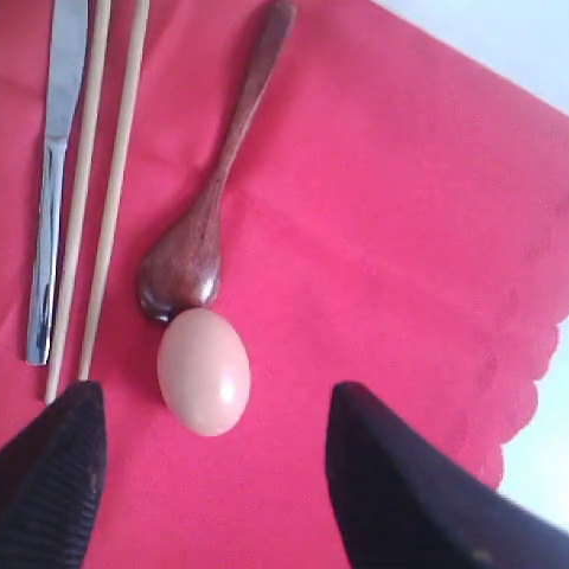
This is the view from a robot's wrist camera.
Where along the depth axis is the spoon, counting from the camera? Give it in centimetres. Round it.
roughly 28 centimetres
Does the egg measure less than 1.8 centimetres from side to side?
no
